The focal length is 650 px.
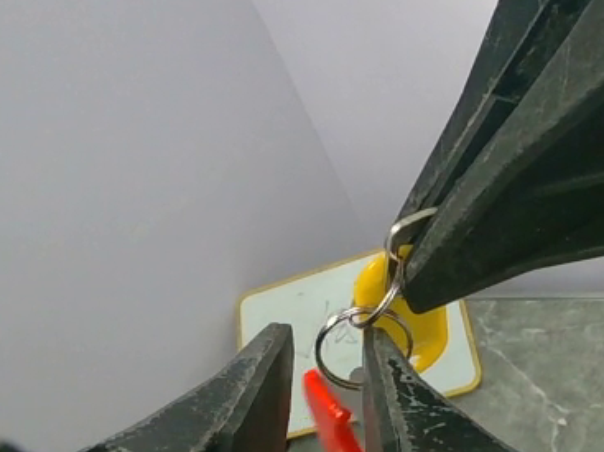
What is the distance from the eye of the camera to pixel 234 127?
0.862 m

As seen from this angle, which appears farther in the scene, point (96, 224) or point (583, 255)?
point (96, 224)

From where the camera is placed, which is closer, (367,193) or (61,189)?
(61,189)

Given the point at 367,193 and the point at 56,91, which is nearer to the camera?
the point at 56,91

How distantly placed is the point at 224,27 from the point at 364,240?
1.240 ft

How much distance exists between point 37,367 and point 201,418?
65.5 cm

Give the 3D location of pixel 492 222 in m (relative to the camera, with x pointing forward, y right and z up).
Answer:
(0.126, 0.038, 0.001)

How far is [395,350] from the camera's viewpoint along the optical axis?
12.2 centimetres

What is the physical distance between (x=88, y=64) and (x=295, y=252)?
14.31 inches

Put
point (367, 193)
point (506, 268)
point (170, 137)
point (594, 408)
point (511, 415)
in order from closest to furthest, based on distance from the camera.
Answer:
1. point (506, 268)
2. point (594, 408)
3. point (511, 415)
4. point (170, 137)
5. point (367, 193)

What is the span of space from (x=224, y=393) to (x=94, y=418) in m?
0.678

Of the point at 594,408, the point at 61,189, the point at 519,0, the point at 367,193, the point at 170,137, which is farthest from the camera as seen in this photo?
the point at 367,193

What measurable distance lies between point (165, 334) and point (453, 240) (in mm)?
695

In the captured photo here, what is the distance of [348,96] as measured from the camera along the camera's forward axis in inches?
34.71

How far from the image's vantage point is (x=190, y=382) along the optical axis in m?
0.800

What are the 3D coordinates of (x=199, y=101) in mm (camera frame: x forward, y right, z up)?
(829, -126, 155)

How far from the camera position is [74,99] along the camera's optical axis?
2.371ft

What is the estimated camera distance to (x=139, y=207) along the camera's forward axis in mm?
767

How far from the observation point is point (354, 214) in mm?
1002

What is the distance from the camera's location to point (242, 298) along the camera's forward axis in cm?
85.9

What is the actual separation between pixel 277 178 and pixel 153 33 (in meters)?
0.244

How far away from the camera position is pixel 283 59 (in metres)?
0.915

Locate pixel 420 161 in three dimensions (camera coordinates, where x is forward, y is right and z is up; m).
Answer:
(0.869, 0.161, 0.086)
